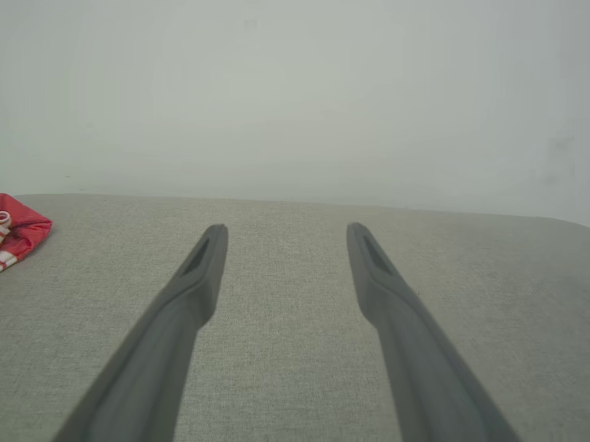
For this image, determine the depth of the spot at pixel (x=419, y=206). A rough figure will do. Don't use digits.
Answer:
seventy-one centimetres
does the spot at pixel (x=312, y=54) sit further than 120 centimetres away from the lens
Answer:
no
Which of the spot at pixel (x=232, y=156) or the spot at pixel (x=527, y=391) is the shorter distance from the camera?
Answer:
the spot at pixel (x=527, y=391)
Of the spot at pixel (x=16, y=410) and the spot at pixel (x=82, y=347), is the latter farther from the camera?
Answer:
yes
